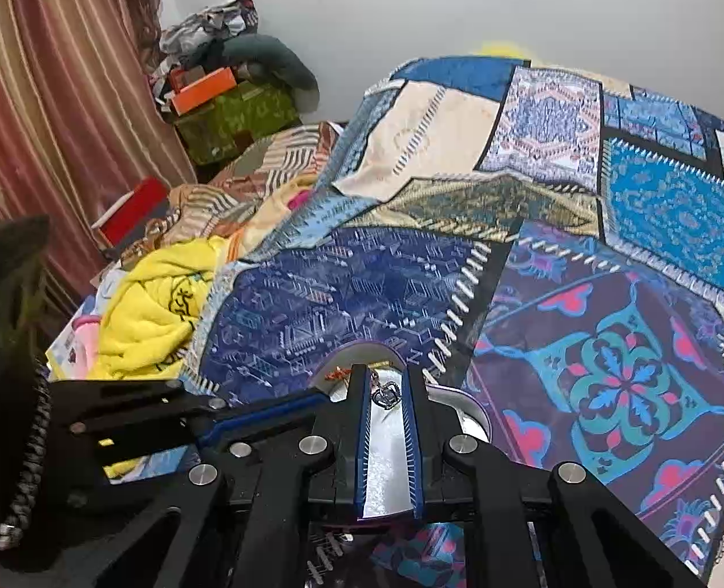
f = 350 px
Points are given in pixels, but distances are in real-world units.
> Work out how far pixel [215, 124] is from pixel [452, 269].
roughly 1469 mm
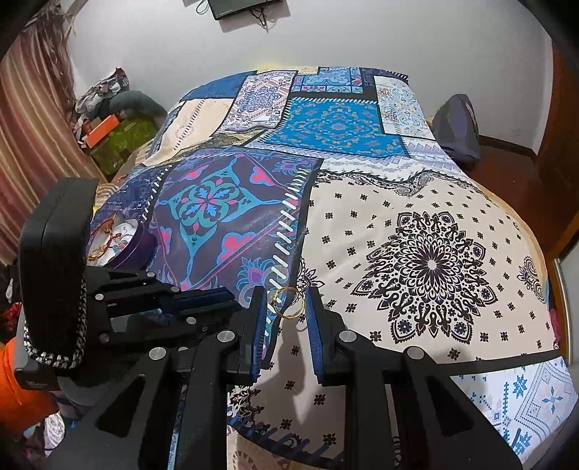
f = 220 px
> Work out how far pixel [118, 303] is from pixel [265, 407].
roughly 118 mm
